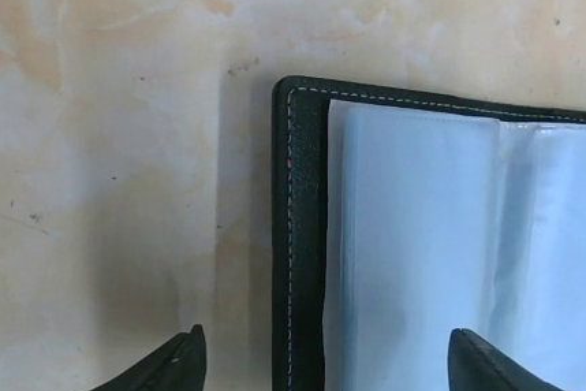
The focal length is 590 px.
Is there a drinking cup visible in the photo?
No, there is no drinking cup visible in the photo.
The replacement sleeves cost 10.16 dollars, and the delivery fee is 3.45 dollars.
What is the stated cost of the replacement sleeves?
The replacement sleeves cost 10.16 dollars.
Which way is the card holder located at column 501, row 268 from the fingertips, left or right, and how far (cm)?
Right: 5.6 cm.
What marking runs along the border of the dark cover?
A line of pale stitching
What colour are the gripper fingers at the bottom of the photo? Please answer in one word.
Black
if the hand moves 2 cm straight ahead, does it still fall short of the card holder located at column 501, row 268
True or false?
True.
